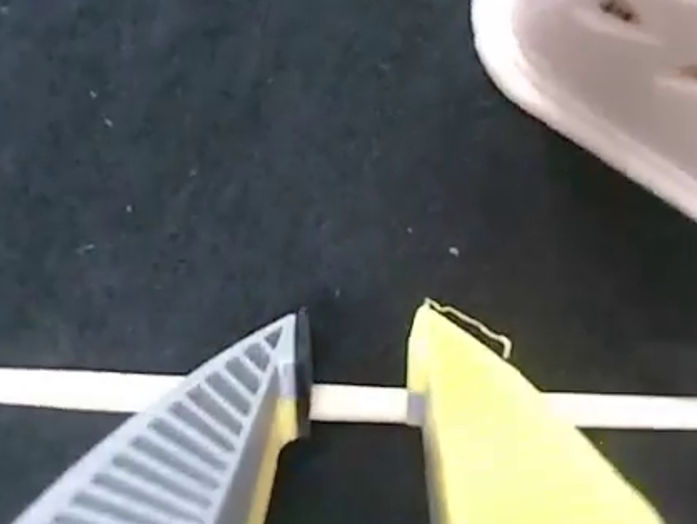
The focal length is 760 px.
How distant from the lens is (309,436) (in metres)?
0.134

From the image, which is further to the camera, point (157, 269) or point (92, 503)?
point (157, 269)

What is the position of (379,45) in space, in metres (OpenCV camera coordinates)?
(0.006, -0.040, 0.137)

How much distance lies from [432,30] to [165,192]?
5.7 cm

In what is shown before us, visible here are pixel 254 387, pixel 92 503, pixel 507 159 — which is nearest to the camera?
pixel 92 503

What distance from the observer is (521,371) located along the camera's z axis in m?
0.143

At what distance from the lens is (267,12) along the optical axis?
133 mm

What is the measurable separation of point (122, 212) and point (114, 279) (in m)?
0.012

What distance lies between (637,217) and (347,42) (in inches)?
2.56

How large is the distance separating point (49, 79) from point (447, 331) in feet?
0.265

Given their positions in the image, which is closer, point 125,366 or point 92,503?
point 92,503

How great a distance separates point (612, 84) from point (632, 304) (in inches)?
1.73

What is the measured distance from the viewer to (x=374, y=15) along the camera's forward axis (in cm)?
13.6

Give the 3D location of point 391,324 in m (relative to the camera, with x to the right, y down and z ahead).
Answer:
(0.008, 0.011, 0.139)

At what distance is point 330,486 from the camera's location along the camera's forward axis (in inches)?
5.36

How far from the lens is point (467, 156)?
0.461 ft

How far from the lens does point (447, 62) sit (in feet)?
0.456

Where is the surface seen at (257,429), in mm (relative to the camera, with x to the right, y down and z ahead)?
(-13, 23, 107)

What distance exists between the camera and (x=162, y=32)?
0.130 metres

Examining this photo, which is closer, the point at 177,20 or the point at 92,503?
the point at 92,503

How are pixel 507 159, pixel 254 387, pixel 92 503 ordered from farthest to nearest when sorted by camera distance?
1. pixel 507 159
2. pixel 254 387
3. pixel 92 503

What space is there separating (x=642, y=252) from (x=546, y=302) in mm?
22

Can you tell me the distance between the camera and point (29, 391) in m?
0.130
